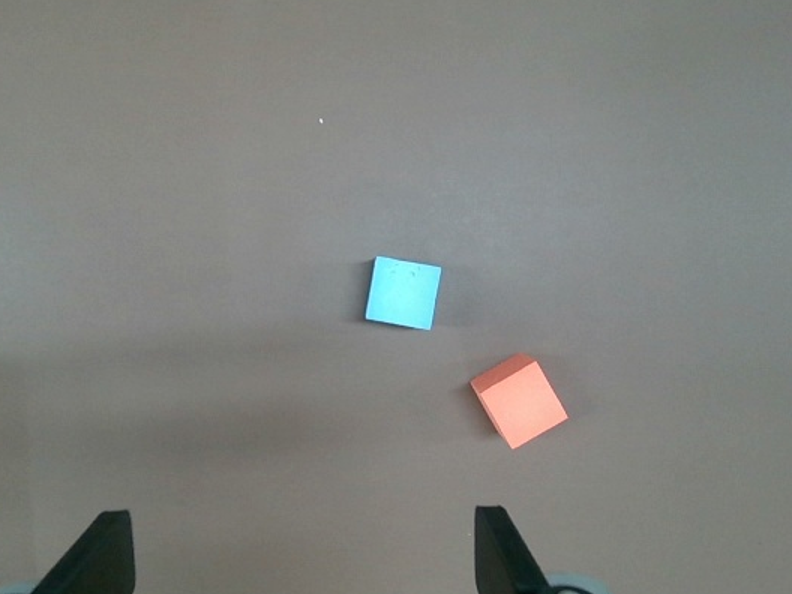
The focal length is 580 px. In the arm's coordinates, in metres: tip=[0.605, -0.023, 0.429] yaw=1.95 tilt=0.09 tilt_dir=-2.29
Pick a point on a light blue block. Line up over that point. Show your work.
Light blue block: pixel (404, 288)
Going straight down, the gripper lands at: (345, 349)
Gap right in the picture ~ 0.056 m
Gap up in the picture ~ 0.062 m
Picture right, in the arm's axes = (cos(yaw), sin(yaw)) = (cos(1.95), sin(1.95)) = (-0.370, 0.929)
Picture up, in the arm's axes = (-sin(yaw), cos(yaw)) = (-0.929, -0.370)
Move = gap right * picture right + gap up * picture up = 0.056 * (-0.370, 0.929) + 0.062 * (-0.929, -0.370) = (-0.078, 0.029) m
New position = tip + move = (0.605, -0.023) + (-0.078, 0.029) = (0.527, 0.006) m
Distance to move = sqrt((-0.078)**2 + 0.029**2) = 0.083 m
Lined up already (within 0.02 m)? 0.083 >= 0.02, so no
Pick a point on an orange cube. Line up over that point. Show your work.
Orange cube: pixel (513, 390)
Going straight down, the gripper lands at: (345, 349)
Gap right in the picture ~ 0.156 m
Gap up in the picture ~ -0.034 m
Picture right, in the arm's axes = (cos(yaw), sin(yaw)) = (cos(1.95), sin(1.95)) = (-0.370, 0.929)
Picture up, in the arm's axes = (-sin(yaw), cos(yaw)) = (-0.929, -0.370)
Move = gap right * picture right + gap up * picture up = 0.156 * (-0.370, 0.929) + (-0.034) * (-0.929, -0.370) = (-0.026, 0.158) m
New position = tip + move = (0.605, -0.023) + (-0.026, 0.158) = (0.579, 0.135) m
Distance to move = sqrt((-0.026)**2 + 0.158**2) = 0.160 m
Lined up already (within 0.02 m)? 0.160 >= 0.02, so no
